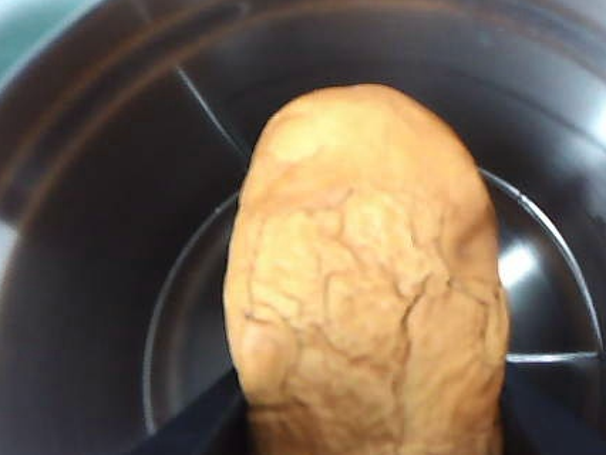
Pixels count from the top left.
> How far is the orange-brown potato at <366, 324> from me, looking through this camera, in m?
0.098 metres.
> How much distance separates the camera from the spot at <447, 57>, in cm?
13.1 centimetres.
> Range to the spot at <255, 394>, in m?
0.103 metres.
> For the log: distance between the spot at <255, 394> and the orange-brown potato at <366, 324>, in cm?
2.1 centimetres.
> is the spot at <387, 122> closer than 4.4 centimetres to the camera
No.
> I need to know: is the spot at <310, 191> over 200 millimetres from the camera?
No.
